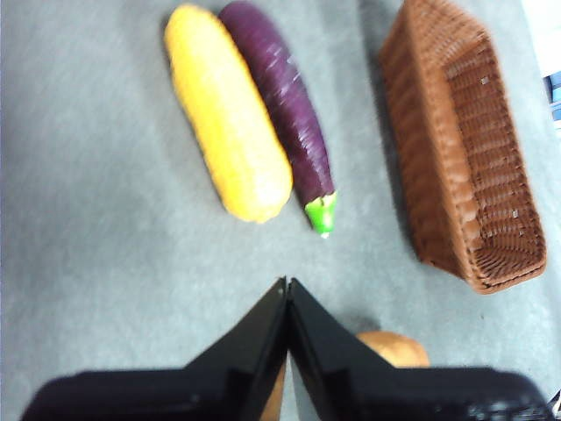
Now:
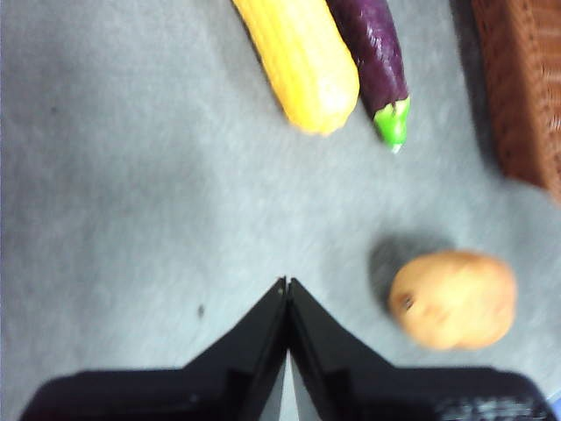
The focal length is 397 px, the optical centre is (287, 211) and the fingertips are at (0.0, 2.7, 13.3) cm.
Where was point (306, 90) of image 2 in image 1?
[243, 186]
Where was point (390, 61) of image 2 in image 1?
[319, 161]
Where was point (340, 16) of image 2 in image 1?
[277, 122]
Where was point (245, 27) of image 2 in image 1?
[190, 127]
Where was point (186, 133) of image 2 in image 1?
[126, 220]
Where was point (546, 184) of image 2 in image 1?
[460, 272]
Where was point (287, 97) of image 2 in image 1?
[225, 190]
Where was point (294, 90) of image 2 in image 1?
[232, 184]
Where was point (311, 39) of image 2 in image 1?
[250, 142]
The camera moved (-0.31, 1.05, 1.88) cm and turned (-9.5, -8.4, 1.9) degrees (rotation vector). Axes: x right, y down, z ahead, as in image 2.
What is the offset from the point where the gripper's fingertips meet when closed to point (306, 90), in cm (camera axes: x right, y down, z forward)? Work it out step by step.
Match in image 1: (243, 186)
Lens distortion: small
Corrected for the turn = (243, 186) rotated by (9.5, 8.4, -1.9) degrees = (299, 119)
Shift in y = 119 - 90 = 29 px
Pixels from centre = 119 - 211 = -92 px
Depth = (focal length × move down - pixels from centre × move ahead) / shift = (397 × 1.05 - (-92) × 1.88) / 29 = (416.85 - (-172.96)) / 29 = 589.81 / 29 = 20.3 cm
Right of the camera = (x - centre x) × depth / focal length = (306 - 287) × 20.3 / 397 = 1.0 cm
Down from the camera = (y - centre y) × depth / focal length = (90 - 211) × 20.3 / 397 = -6.2 cm
From the fingertips = (right, down, depth) - fingertips = (1.0, -6.2, 20.3) - (0.0, 2.7, 13.3) = (1.0, -8.9, 7.0) cm
Between the fingers? no
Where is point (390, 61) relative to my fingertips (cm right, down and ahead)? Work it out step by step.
Match in image 1: (319, 161)
Lens distortion: small
Corrected for the turn = (319, 161) rotated by (9.5, 8.4, -1.9) degrees = (378, 88)
Shift in y = 88 - 61 = 27 px
Pixels from centre = 88 - 211 = -123 px
Depth = (focal length × move down - pixels from centre × move ahead) / shift = (397 × 1.05 - (-123) × 1.88) / 27 = (416.85 - (-231.24)) / 27 = 648.09 / 27 = 24.0 cm
Right of the camera = (x - centre x) × depth / focal length = (390 - 287) × 24.0 / 397 = 6.2 cm
Down from the camera = (y - centre y) × depth / focal length = (61 - 211) × 24.0 / 397 = -9.1 cm
From the fingertips = (right, down, depth) - fingertips = (6.2, -9.1, 24.0) - (0.0, 2.7, 13.3) = (6.2, -11.8, 10.7) cm
Between the fingers? no
